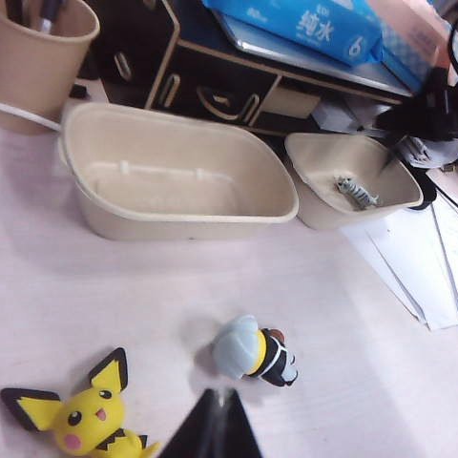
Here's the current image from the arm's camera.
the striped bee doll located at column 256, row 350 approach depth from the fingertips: 0.136 m
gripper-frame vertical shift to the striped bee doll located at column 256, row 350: down 0.118 m
